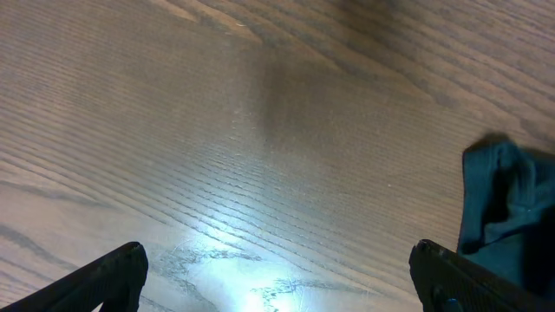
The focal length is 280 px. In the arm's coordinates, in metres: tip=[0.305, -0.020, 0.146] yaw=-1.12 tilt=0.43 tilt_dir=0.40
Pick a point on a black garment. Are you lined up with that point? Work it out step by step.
Black garment: at (507, 226)
Going straight down, the gripper lands at: (275, 189)
Gap right in the picture ≈ 0.210 m
Gap up in the picture ≈ -0.032 m
Picture right, in the arm's axes = (cos(yaw), sin(yaw)) = (cos(-1.12), sin(-1.12)) = (0.436, -0.900)
Picture up, in the arm's axes = (-sin(yaw), cos(yaw)) = (0.900, 0.436)
Move = gap right × picture right + gap up × picture up = 0.210 × (0.436, -0.900) + (-0.032) × (0.900, 0.436) = (0.063, -0.203) m
Target = tip + move = (0.305, -0.020) + (0.063, -0.203) = (0.368, -0.223) m
Distance to move = √(0.063² + (-0.203)²) = 0.213 m
Lined up (within 0.02 m)? 0.213 ≥ 0.02, so no
